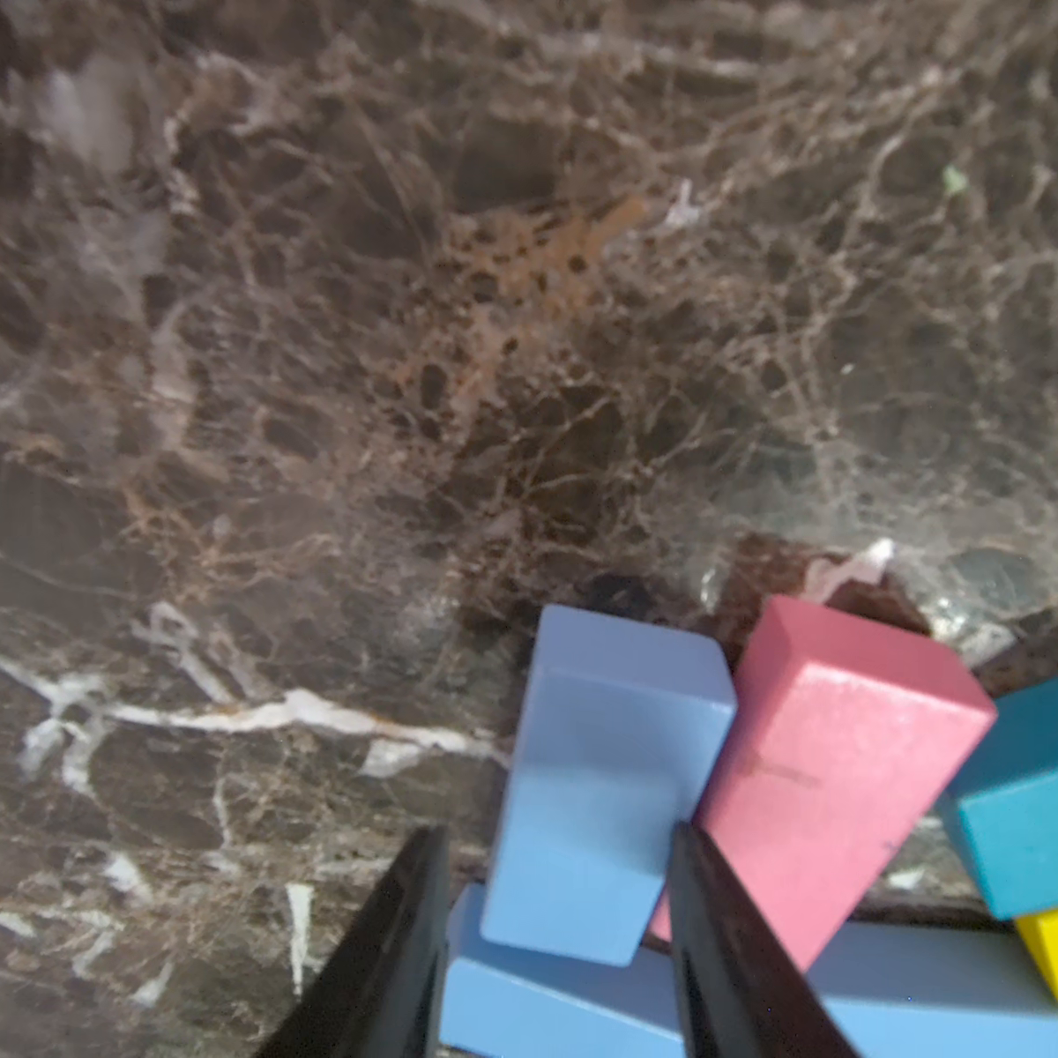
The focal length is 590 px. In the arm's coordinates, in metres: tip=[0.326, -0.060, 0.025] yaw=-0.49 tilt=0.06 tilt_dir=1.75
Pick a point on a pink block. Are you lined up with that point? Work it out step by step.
Pink block: pixel (839, 762)
Spot straight below the gripper: (559, 854)
Gap right in the image ≈ 0.041 m
Gap up in the image ≈ 0.022 m
Image right, in the arm's axes = (cos(yaw), sin(yaw)) = (cos(-0.49), sin(-0.49)) = (0.882, -0.471)
Image up, in the arm's axes = (-sin(yaw), cos(yaw)) = (0.471, 0.882)
Move = gap right × image right + gap up × image up = 0.041 × (0.882, -0.471) + 0.022 × (0.471, 0.882) = (0.047, 0.000) m
Goal = tip + move = (0.326, -0.060) + (0.047, 0.000) = (0.373, -0.060) m
Length of the move = √(0.047² + 0.000²) = 0.047 m
Lined up (within 0.02 m)? 0.047 ≥ 0.02, so no
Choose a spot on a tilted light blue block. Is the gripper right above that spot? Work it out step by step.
Tilted light blue block: pixel (600, 779)
Spot straight below the gripper: (559, 854)
Gap right in the image ≈ 0.006 m
Gap up in the image ≈ 0.016 m
Image right, in the arm's axes = (cos(yaw), sin(yaw)) = (cos(-0.49), sin(-0.49)) = (0.882, -0.471)
Image up, in the arm's axes = (-sin(yaw), cos(yaw)) = (0.471, 0.882)
Move = gap right × image right + gap up × image up = 0.006 × (0.882, -0.471) + 0.016 × (0.471, 0.882) = (0.013, 0.011) m
Goal = tip + move = (0.326, -0.060) + (0.013, 0.011) = (0.339, -0.049) m
Length of the move = √(0.013² + 0.011²) = 0.017 m
Lined up (within 0.02 m)? 0.017 < 0.02, so yes
